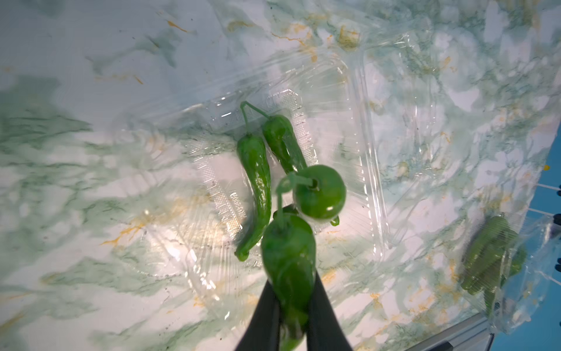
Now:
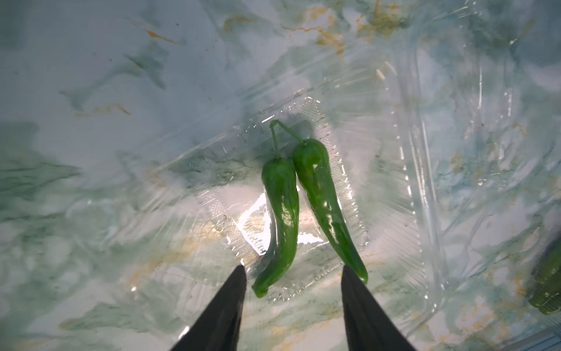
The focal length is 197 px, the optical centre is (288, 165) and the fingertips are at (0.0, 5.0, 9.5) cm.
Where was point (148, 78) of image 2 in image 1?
[162, 56]
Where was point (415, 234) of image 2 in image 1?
[368, 215]
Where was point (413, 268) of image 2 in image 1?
[369, 246]
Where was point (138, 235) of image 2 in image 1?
[134, 192]
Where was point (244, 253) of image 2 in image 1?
[228, 218]
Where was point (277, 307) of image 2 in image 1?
[252, 275]
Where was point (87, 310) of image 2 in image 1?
[71, 264]
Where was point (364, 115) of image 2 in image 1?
[330, 110]
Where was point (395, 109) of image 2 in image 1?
[353, 108]
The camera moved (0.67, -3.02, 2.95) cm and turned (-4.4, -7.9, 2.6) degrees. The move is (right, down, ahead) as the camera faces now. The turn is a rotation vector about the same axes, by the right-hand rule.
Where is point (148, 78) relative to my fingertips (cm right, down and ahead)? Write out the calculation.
In image 1: (162, 56)
Lens distortion: small
Without the rotation = (162, 56) rotated by (4.4, 7.9, -2.6) degrees = (188, 50)
Disparity in x = 188 - 148 = 40 px
Pixels from centre = 188 - 288 = -100 px
Depth = (focal length * move right - pixels from centre * move ahead) / disparity = (197 * 0.67 - (-100) * 2.95) / 40 = (131.99 - (-295)) / 40 = 426.99 / 40 = 10.7 cm
Right of the camera ≈ -7.7 cm
Down from the camera ≈ -4.5 cm
Offset = (right, down, depth) - fingertips = (-7.7, -4.5, 10.7) - (0.0, 5.0, 9.5) = (-7.7, -9.5, 1.2) cm
Is that point where the fingertips would close? no
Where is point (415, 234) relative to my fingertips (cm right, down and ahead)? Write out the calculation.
In image 1: (368, 215)
Lens distortion: small
Without the rotation = (368, 215) rotated by (4.4, 7.9, -2.6) degrees = (402, 198)
Disparity in y = 198 - 234 = -36 px
Pixels from centre = 198 - 165 = 33 px
Depth = (focal length * move down - pixels from centre * move ahead) / disparity = (197 * (-3.02) - 33 * 2.95) / (-36) = (-594.94 - 97.35) / (-36) = -692.29 / (-36) = 19.2 cm
Right of the camera ≈ 12.4 cm
Down from the camera ≈ 6.3 cm
Offset = (right, down, depth) - fingertips = (12.4, 6.3, 19.2) - (0.0, 5.0, 9.5) = (12.4, 1.3, 9.7) cm
Is that point where the fingertips would close? no
